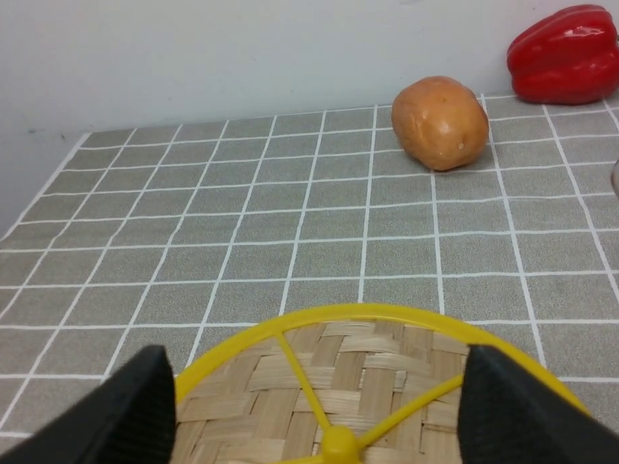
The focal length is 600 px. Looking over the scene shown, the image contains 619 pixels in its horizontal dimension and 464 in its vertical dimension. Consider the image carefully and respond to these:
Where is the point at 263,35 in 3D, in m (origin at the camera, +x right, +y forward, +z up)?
(-0.043, 0.569, 0.184)

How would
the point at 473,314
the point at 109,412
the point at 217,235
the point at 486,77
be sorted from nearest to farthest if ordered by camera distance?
the point at 109,412
the point at 473,314
the point at 217,235
the point at 486,77

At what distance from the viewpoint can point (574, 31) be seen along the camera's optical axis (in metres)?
0.491

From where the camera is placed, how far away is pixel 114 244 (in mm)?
470

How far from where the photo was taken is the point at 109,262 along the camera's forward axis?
0.449m

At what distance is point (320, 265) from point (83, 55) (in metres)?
0.361

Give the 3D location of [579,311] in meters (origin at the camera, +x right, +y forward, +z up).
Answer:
(0.150, 0.337, -0.044)

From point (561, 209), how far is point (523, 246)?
0.049 metres

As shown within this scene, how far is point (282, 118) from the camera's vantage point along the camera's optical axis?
0.605m

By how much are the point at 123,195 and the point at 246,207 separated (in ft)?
0.401

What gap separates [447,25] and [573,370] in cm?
35.1

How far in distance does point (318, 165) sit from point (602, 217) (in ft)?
0.733

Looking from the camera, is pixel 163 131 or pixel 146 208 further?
pixel 163 131

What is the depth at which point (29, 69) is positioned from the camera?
0.618m

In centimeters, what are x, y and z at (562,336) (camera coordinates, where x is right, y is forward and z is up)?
(13.5, 32.4, -5.6)

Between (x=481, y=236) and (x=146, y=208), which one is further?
(x=146, y=208)

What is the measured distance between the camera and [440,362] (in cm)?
27.8

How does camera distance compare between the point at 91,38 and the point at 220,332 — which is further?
the point at 91,38

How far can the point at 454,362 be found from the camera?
0.912 ft

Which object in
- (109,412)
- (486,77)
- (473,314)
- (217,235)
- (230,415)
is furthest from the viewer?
(486,77)

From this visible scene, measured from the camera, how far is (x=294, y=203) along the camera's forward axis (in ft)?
1.557

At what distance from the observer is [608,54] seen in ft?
1.626

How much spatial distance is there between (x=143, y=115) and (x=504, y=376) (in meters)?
0.595
